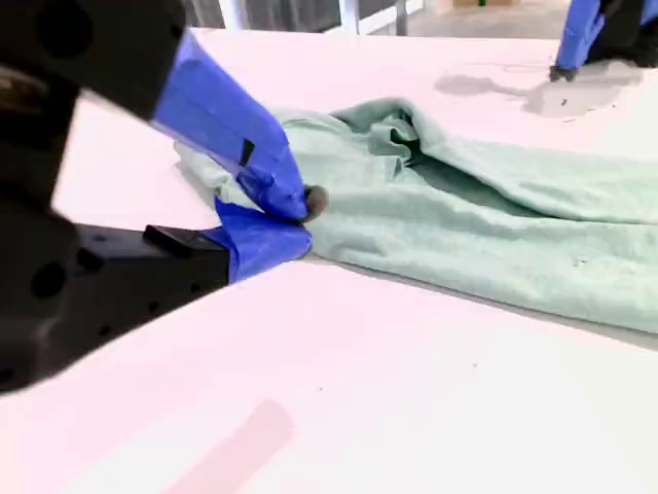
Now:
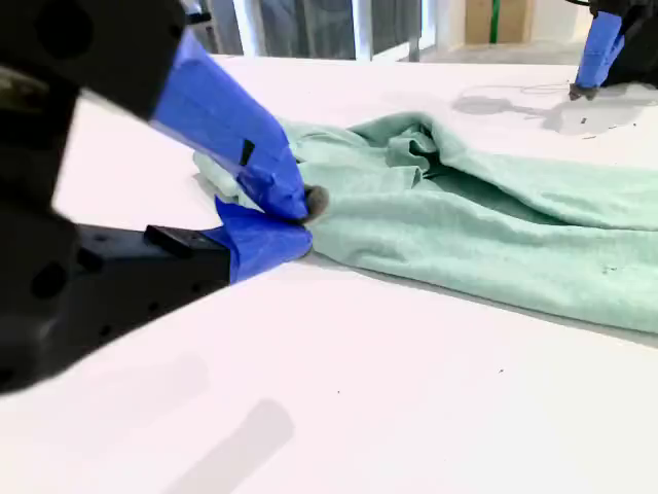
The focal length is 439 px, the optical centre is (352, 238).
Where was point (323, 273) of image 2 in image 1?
[309, 269]
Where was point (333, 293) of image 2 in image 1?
[319, 290]
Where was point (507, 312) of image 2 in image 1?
[484, 306]
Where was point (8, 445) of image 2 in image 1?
out of view
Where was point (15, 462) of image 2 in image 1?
out of view
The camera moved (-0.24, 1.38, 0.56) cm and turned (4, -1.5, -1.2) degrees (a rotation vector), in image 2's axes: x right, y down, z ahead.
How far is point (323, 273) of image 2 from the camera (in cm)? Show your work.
Same point in image 1: (309, 269)
Lens distortion: small
Without the rotation = (309, 269) rotated by (-4, 1.5, 1.2) degrees = (319, 299)
Disparity in y = 299 - 273 = 26 px
Pixels from centre = 299 - 238 = 61 px
Depth = (focal length * move down - pixels from centre * move ahead) / disparity = (439 * 1.38 - 61 * 0.56) / 26 = (605.82 - 34.16) / 26 = 571.66 / 26 = 22.0 cm
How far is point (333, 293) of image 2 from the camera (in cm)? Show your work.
Same point in image 1: (319, 290)
Lens distortion: small
Without the rotation = (319, 290) rotated by (-4, 1.5, 1.2) degrees = (329, 321)
Disparity in y = 321 - 293 = 28 px
Pixels from centre = 321 - 238 = 83 px
Depth = (focal length * move down - pixels from centre * move ahead) / disparity = (439 * 1.38 - 83 * 0.56) / 28 = (605.82 - 46.48) / 28 = 559.34 / 28 = 20.0 cm
